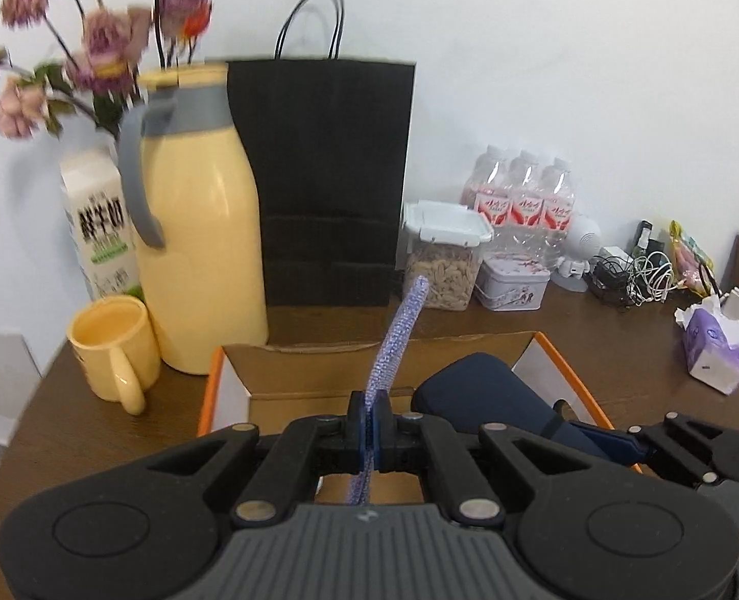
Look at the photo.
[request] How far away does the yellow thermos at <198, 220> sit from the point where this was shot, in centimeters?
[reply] Roughly 31.0 centimeters.
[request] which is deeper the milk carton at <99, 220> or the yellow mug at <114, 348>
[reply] That would be the milk carton.
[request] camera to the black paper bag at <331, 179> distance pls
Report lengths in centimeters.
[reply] Depth: 45.2 centimeters.
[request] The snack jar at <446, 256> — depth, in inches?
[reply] About 19.6 inches.
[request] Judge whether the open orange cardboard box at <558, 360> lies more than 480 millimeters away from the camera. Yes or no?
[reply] no
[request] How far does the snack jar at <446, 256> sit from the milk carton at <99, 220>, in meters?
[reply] Straight line: 0.446 meters.
